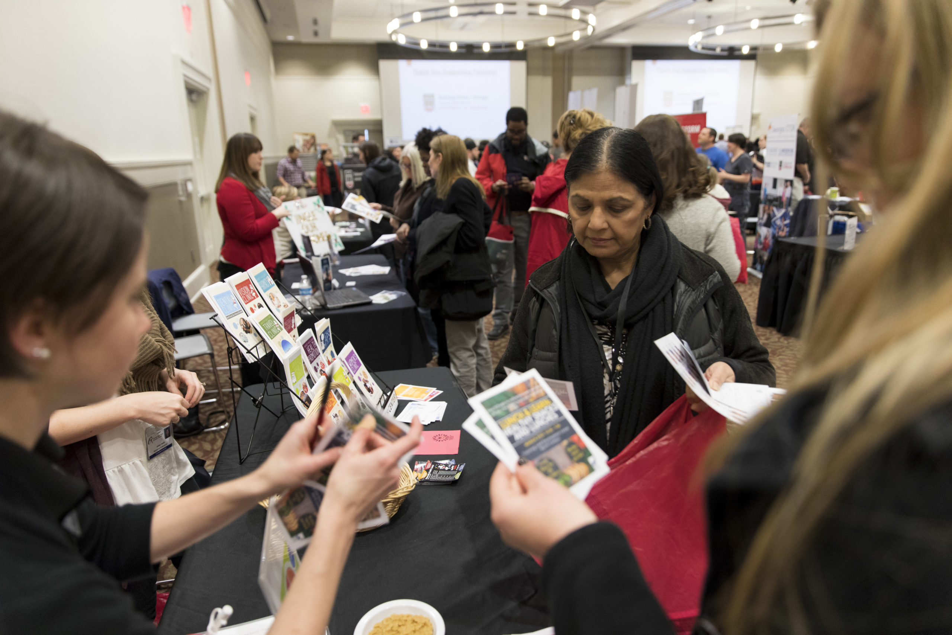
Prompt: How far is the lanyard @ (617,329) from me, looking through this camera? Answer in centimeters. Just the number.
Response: 120.0

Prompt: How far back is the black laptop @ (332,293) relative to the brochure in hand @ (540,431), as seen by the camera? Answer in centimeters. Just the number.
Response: 164.8

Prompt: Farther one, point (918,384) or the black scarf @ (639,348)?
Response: black scarf @ (639,348)

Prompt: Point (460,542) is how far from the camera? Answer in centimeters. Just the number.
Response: 102.1

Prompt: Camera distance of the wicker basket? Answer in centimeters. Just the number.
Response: 106.1

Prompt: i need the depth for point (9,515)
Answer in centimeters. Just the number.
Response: 58.2

